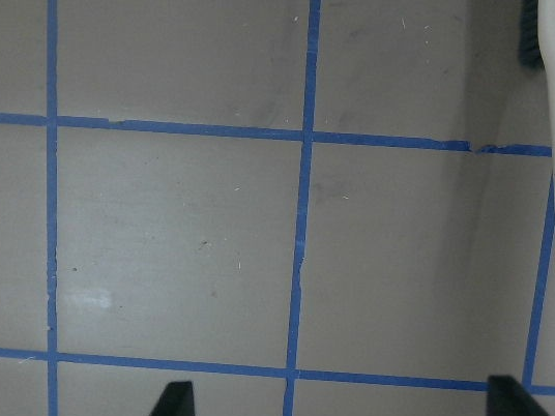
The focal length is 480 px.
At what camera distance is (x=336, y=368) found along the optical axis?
48.2 centimetres

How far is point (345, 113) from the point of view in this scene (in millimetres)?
448

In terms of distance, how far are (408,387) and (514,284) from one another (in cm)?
14.8

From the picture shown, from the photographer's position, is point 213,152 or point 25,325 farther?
point 25,325

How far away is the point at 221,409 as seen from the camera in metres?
0.496

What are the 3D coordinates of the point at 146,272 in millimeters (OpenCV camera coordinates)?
(-129, 64, 481)

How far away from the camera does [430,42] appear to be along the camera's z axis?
434 millimetres

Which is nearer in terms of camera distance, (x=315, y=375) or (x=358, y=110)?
(x=358, y=110)

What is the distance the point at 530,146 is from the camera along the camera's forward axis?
1.443ft

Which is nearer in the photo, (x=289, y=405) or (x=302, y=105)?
(x=302, y=105)

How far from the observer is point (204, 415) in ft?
1.635

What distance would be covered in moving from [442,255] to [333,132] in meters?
0.158

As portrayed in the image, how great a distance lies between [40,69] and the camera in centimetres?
46.1

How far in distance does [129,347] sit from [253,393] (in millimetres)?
134

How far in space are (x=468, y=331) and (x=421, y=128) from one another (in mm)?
206

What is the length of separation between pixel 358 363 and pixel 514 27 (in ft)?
1.152

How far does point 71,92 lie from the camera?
1.517ft

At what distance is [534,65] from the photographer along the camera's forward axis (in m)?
0.430

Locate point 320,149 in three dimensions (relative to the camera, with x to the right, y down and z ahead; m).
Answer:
(0.041, -0.055, 0.454)

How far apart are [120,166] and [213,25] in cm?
15.8

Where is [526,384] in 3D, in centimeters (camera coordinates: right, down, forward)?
(25.2, 17.9, 47.1)
